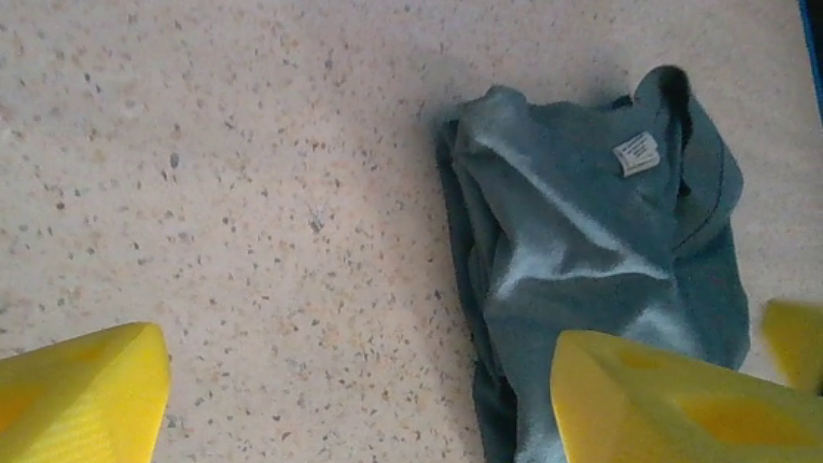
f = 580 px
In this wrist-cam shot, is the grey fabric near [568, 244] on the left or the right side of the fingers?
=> right
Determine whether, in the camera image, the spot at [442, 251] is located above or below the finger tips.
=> above
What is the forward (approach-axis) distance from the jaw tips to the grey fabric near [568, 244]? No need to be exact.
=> 5in
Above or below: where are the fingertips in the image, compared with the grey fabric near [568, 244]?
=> below
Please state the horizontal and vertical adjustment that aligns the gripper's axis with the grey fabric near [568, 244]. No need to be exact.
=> right: 4in / down: 3in
